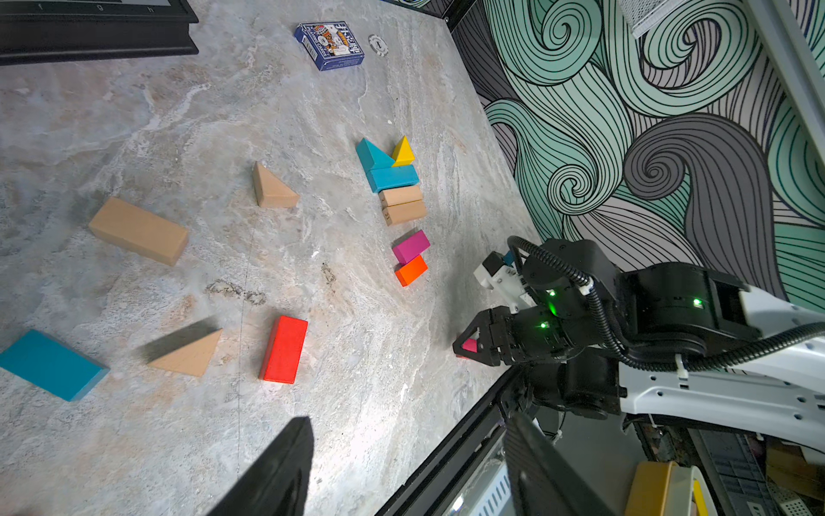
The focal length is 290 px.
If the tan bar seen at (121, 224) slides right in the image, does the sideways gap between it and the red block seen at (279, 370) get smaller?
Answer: yes
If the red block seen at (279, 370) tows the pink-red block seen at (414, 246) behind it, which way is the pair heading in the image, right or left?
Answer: left
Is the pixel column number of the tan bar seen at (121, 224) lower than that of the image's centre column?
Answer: yes
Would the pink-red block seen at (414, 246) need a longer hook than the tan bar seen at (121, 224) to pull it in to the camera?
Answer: yes
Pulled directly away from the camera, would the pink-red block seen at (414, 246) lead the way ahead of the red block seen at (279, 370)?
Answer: yes
